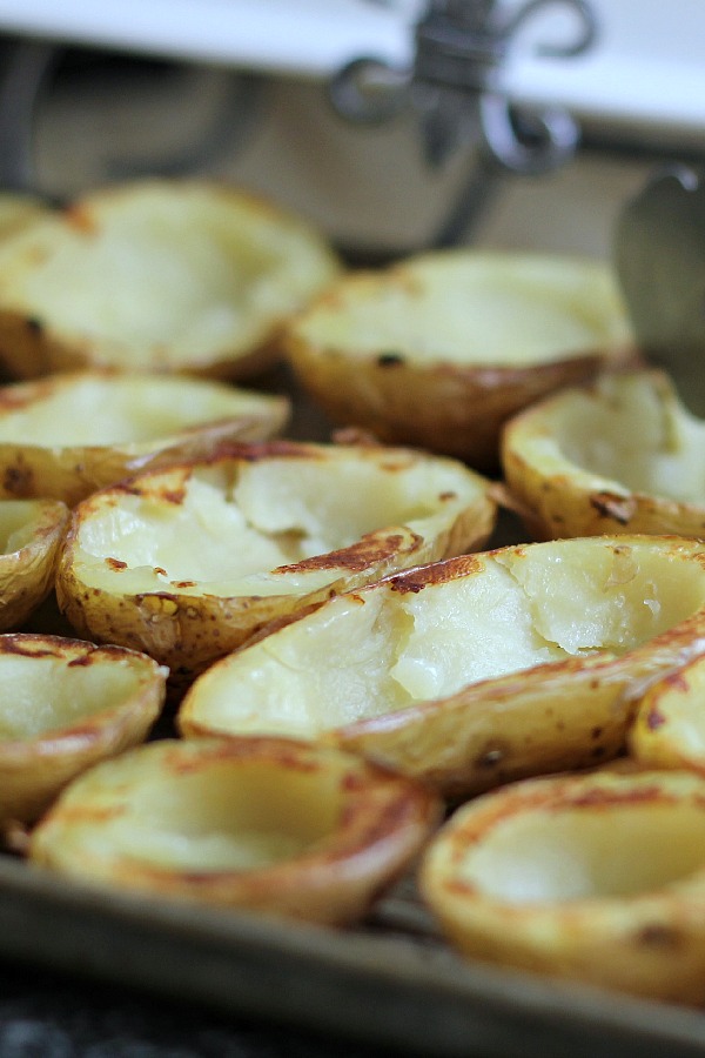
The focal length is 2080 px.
> What size is the hollowed potato shell at (x=257, y=541) along its longest edge, in cm?
8.3 cm
> how long the golden brown potato skin at (x=250, y=614) in real life
Use cm.
7.7 cm
